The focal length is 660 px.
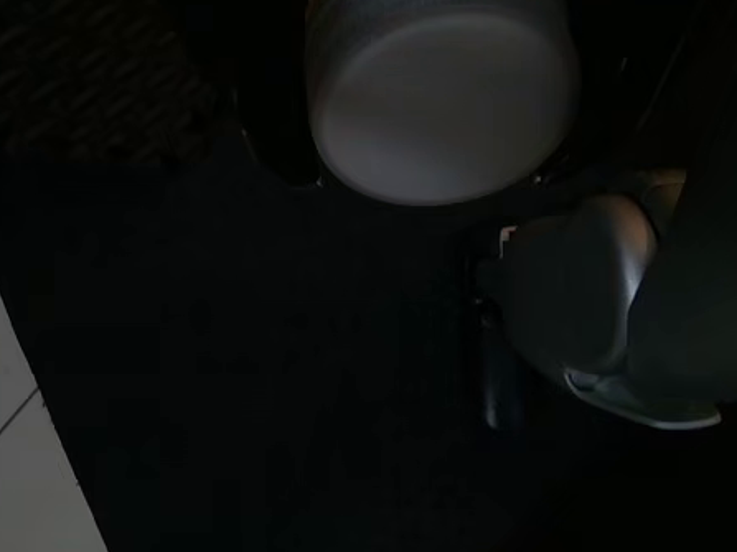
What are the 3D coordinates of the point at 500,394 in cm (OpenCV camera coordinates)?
(11.9, 10.7, 59.4)

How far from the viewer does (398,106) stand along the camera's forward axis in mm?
85

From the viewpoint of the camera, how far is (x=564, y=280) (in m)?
0.309

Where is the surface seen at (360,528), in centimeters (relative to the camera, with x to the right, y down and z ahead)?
(-0.7, 22.6, 59.2)

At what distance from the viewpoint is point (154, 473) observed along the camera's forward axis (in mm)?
607

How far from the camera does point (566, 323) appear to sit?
311 millimetres

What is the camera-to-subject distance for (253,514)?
59.8 cm

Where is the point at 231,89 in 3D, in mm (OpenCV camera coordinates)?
(-17, -24, 82)

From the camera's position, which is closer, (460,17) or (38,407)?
(460,17)

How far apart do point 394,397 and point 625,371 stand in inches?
13.69

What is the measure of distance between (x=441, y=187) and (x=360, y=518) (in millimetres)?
547

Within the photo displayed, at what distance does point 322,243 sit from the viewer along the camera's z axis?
62.4 centimetres

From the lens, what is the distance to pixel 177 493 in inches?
23.77

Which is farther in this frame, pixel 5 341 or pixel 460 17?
pixel 5 341

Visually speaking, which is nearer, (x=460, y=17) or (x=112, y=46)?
(x=460, y=17)

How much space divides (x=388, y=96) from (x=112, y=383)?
60.0cm

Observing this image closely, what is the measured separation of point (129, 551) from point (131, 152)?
367mm

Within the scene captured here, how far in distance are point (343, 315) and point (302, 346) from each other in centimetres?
4.8

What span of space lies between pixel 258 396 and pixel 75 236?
240 millimetres

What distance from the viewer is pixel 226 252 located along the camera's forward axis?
63.0cm

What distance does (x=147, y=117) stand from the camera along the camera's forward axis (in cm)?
60.4
